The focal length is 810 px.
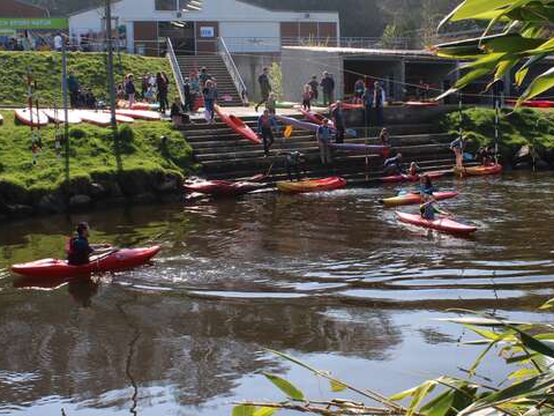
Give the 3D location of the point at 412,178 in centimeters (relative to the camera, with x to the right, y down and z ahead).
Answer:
(385, -84, 2282)

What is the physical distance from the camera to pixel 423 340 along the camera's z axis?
9812 mm

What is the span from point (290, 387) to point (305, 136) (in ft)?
79.8

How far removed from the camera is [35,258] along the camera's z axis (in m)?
15.5

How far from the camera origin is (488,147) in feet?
91.1

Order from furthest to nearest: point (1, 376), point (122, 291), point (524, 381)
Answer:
1. point (122, 291)
2. point (1, 376)
3. point (524, 381)

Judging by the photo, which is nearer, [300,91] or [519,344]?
[519,344]

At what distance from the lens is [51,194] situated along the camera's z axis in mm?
20903

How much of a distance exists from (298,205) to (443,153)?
28.4 ft

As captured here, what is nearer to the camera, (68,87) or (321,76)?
(68,87)

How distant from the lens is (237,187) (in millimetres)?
22860

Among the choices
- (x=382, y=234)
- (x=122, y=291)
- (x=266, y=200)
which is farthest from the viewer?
(x=266, y=200)

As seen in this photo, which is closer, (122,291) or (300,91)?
(122,291)

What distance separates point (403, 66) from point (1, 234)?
2179 cm

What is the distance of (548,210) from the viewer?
19.1m

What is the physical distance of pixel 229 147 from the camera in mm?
25879

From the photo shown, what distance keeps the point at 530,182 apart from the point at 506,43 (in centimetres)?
2324

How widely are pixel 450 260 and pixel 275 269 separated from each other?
121 inches

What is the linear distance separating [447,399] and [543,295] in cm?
912

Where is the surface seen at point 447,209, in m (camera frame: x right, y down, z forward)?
(4.11, 0.04, 19.38)

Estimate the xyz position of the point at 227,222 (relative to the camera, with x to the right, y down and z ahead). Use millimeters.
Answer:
(-1143, 337, 18952)

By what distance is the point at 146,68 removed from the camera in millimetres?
35412

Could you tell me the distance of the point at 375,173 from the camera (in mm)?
25536
